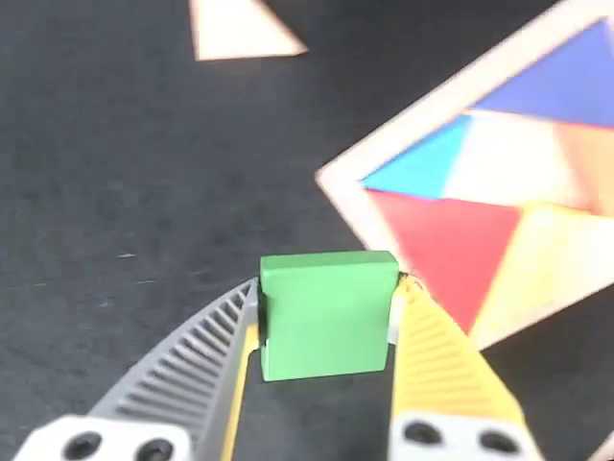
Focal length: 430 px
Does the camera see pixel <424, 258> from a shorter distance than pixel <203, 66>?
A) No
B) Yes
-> A
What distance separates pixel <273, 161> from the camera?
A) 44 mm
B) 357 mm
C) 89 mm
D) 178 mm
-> D
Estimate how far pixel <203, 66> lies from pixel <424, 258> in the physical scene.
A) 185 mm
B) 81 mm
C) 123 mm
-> C
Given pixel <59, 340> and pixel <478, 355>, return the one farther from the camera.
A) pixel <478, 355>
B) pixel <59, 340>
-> B
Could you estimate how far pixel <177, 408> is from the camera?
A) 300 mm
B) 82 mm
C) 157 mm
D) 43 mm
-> B
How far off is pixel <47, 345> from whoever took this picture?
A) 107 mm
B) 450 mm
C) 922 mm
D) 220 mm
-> D
